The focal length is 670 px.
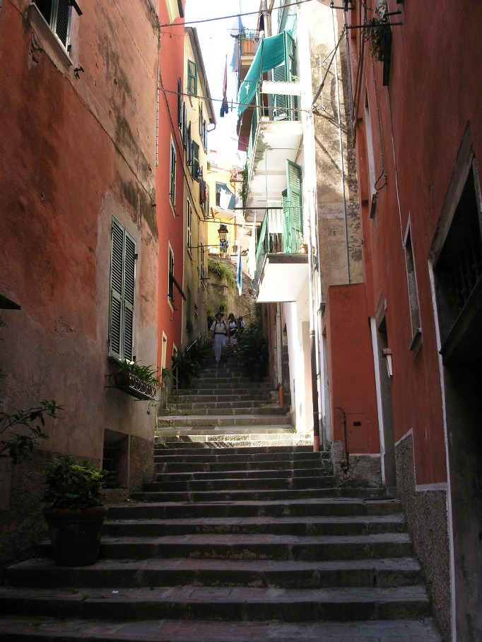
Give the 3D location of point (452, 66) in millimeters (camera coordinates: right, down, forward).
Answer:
(1046, -1261, 3305)

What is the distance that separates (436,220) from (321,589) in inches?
125

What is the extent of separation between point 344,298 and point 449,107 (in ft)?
19.4

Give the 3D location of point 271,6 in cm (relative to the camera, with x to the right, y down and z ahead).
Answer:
(83, -846, 1795)

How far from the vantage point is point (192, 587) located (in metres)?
5.67

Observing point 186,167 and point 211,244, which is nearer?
point 186,167

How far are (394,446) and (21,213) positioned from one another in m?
4.56

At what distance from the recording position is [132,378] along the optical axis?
805 cm

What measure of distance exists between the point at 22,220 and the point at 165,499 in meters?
4.11

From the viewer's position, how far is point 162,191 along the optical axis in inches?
650

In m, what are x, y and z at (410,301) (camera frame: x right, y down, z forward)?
(1.42, -0.17, 5.59)

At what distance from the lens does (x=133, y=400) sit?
8.84 m

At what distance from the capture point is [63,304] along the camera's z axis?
683cm

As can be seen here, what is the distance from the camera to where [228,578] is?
18.7ft

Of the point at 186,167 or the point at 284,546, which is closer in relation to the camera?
the point at 284,546

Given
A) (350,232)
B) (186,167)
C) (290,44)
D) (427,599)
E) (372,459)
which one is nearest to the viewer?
(427,599)

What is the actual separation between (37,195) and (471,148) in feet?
14.7

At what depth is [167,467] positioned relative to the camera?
9.94 m

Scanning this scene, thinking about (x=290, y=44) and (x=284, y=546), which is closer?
(x=284, y=546)

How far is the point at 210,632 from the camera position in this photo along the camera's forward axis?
190 inches

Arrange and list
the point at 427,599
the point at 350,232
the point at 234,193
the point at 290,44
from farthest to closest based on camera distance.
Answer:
1. the point at 234,193
2. the point at 290,44
3. the point at 350,232
4. the point at 427,599

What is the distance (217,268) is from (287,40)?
16.4 metres

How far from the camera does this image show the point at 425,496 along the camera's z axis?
5086 mm
